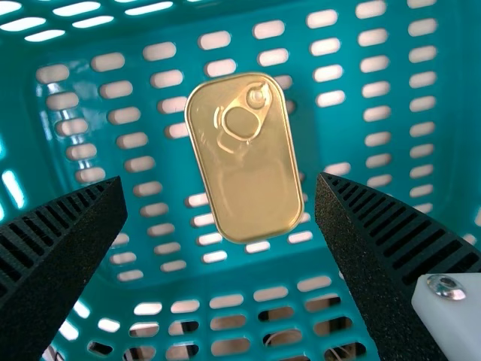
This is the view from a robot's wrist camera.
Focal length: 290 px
Estimate the physical length of the can located at [247, 162] from the picture. Measure in centimeters. A rough figure will do. -> 10
What gripper opening do I need for the can located at [247, 162] in centimeters? A rough figure will do. -> 5
From where this photo was taken, how far away is the can located at [247, 162] in centimeters? A rough figure will do. -> 17
